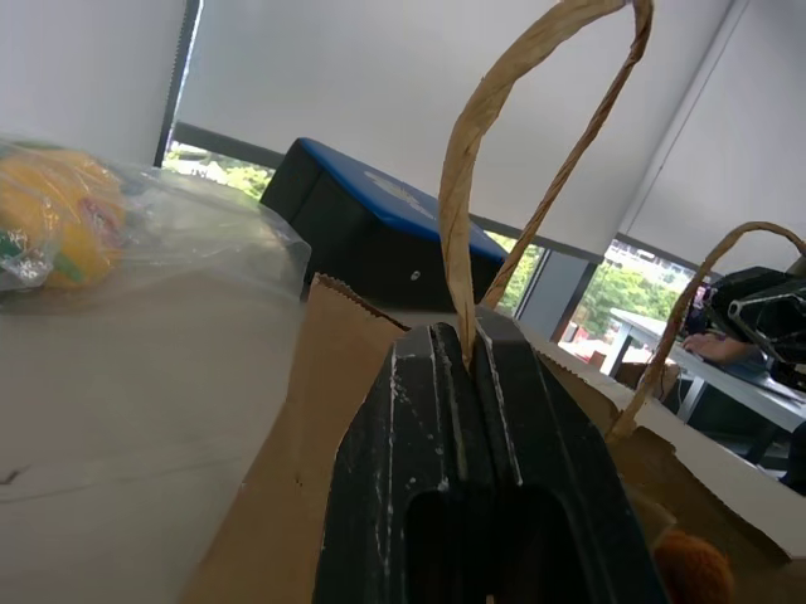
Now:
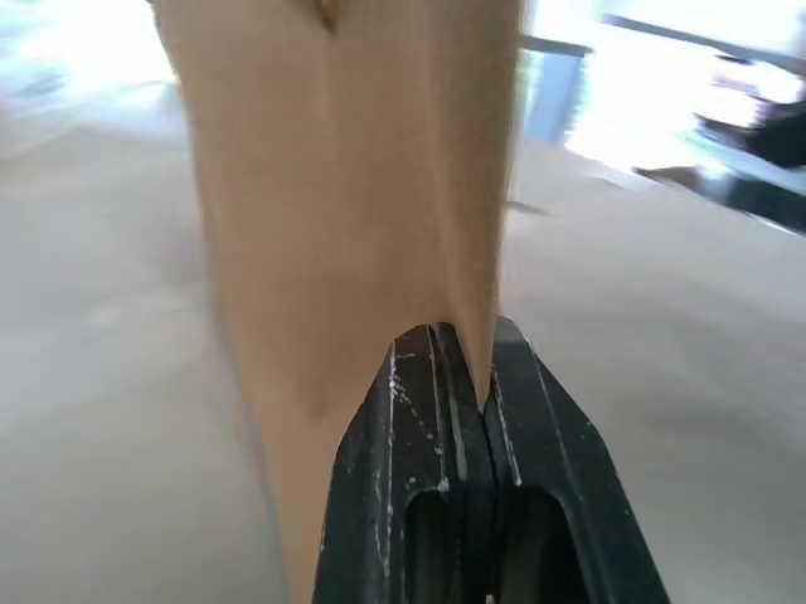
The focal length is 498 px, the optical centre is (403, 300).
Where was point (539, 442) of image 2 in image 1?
on the gripper
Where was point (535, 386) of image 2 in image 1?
on the gripper
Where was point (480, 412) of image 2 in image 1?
on the gripper
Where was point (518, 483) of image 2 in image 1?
on the gripper
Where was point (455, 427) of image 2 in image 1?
on the gripper
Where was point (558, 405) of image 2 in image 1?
on the gripper
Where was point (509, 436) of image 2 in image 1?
on the gripper
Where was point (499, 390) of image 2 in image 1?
on the gripper
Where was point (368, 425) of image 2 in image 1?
on the gripper
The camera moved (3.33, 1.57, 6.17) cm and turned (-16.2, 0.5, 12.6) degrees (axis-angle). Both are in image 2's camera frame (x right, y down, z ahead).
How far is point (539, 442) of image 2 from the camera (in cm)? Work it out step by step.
Same point in image 1: it moves with the camera, so can't triangulate
Depth: about 6.1 cm
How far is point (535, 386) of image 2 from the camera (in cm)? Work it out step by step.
Same point in image 1: it moves with the camera, so can't triangulate
Depth: about 6.8 cm
